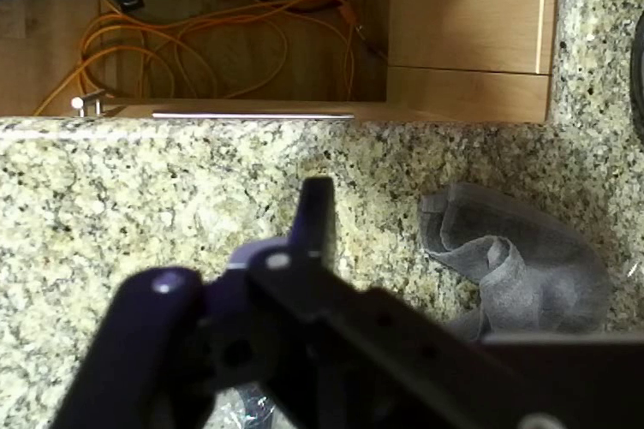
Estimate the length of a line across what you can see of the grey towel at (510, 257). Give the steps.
True size: about 17.4 cm
Edges: (433, 258), (600, 257)
Size in pixels = sqrt((600 - 433)^2 + (258 - 257)^2) = 167 px
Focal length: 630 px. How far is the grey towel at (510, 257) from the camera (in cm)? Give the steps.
Depth = focal length * true size / size in pixels = 630 * 17.4 / 167 = 65.6 cm
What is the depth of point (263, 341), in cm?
11.4
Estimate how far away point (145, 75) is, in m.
1.29
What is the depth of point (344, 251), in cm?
60.3
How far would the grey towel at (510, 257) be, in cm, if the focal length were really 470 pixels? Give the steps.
Depth = focal length * true size / size in pixels = 470 * 17.4 / 167 = 49.0 cm
